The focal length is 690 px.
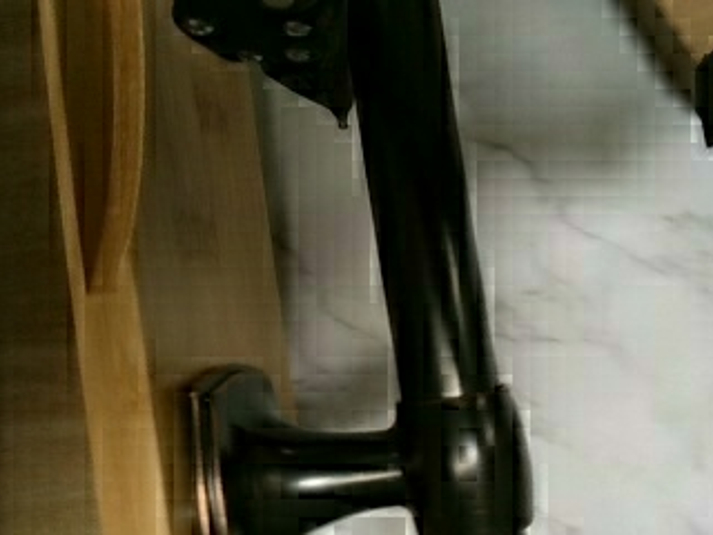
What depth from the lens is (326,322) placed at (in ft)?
0.778

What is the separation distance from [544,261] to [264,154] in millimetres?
104

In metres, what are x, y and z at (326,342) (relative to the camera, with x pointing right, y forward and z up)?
(-0.010, 0.237, -0.026)

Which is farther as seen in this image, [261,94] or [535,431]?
[261,94]

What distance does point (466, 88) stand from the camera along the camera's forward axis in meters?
0.233

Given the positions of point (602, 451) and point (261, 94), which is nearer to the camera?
point (602, 451)

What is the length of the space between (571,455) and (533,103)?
117mm

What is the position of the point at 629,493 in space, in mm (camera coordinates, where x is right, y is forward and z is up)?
(88, 219, -73)

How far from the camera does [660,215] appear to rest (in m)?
0.221

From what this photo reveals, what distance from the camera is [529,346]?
0.742ft

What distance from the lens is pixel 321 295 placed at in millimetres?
238

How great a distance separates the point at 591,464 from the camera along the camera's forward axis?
0.221 meters

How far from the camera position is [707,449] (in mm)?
216

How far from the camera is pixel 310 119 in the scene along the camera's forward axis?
9.50 inches

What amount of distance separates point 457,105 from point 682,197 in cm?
8.0

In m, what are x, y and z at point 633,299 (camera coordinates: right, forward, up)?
(0.091, 0.221, -0.011)

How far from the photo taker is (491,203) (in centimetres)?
23.0

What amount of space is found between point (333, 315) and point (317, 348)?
0.042ft

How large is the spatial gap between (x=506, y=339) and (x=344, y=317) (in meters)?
0.055

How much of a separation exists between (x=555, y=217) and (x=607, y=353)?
0.048m
